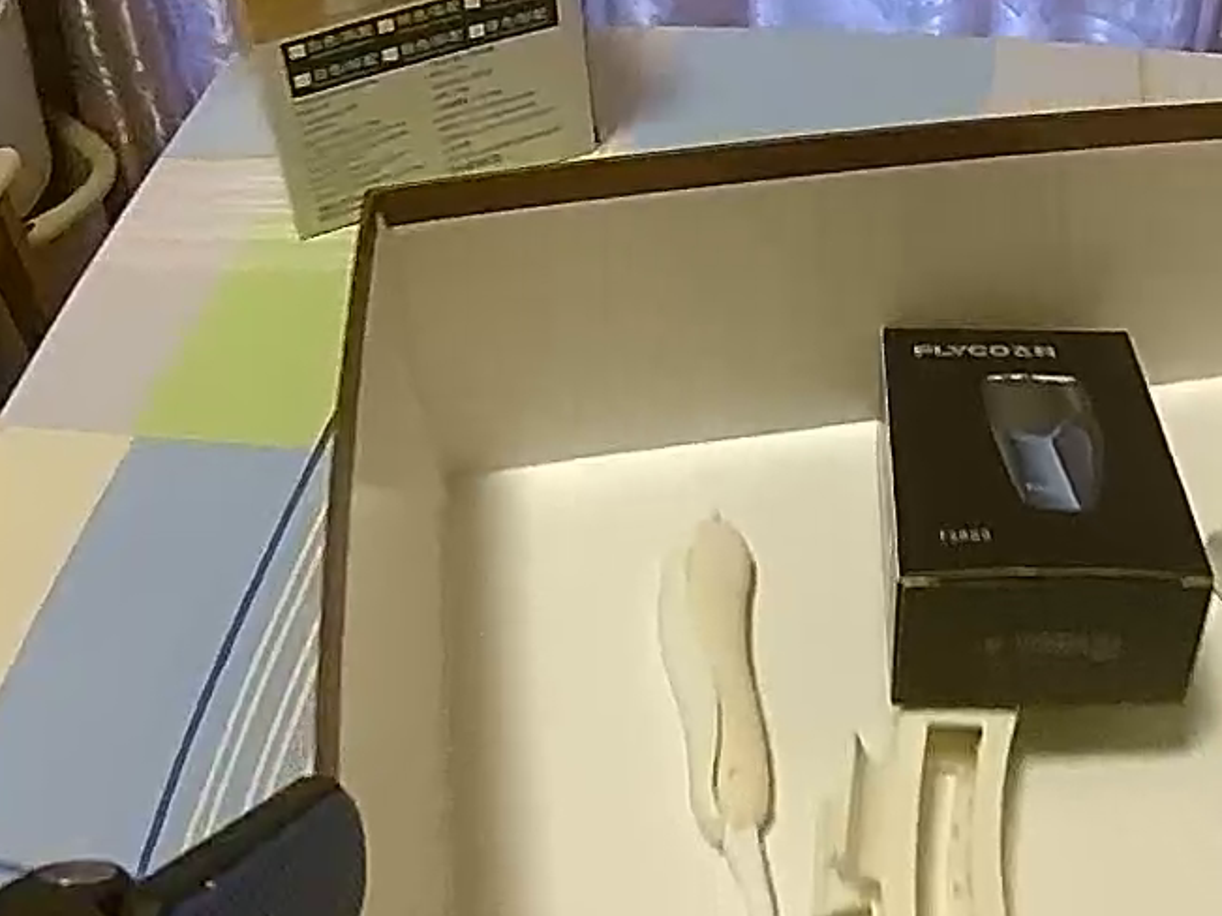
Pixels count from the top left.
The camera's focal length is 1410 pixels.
### Turning the camera which way, left or right, would succeed in moving the black box at (x=1050, y=571) toward the centre of the frame?
right

### Would rotating the camera to the left push the black box at (x=1050, y=571) further from the centre of view?
yes

